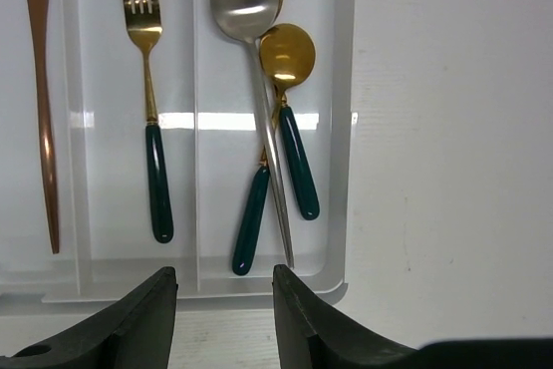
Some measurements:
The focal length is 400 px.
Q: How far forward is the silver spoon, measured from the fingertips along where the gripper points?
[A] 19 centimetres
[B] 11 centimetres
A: A
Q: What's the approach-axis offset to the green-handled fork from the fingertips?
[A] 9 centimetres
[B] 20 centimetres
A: B
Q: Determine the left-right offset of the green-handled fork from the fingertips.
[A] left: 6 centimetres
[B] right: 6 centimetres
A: A
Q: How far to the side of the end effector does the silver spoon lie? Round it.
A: right: 1 centimetre
